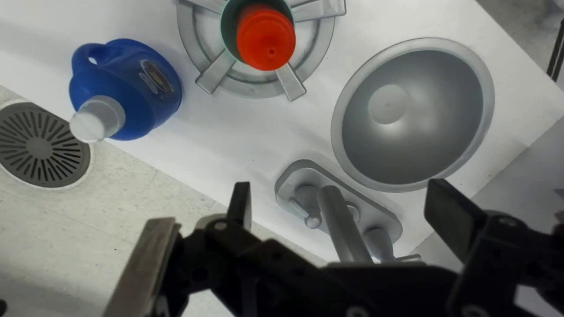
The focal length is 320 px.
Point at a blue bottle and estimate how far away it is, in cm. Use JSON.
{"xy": [127, 93], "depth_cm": 23.1}
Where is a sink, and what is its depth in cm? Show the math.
Location: (441, 93)
Edge pixels: (334, 153), (490, 75)
Size in pixels = √((490 − 334)² + (153 − 75)²) = 174 px
Real size ≈ 17.4 cm
Distance from the camera = focal length × real size ÷ size in pixels = 320 × 17.4 ÷ 174 = 32.0 cm
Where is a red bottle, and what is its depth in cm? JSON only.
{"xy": [266, 39], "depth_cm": 21.6}
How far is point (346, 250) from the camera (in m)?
0.26
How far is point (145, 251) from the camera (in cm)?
10.0
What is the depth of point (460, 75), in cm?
32.8
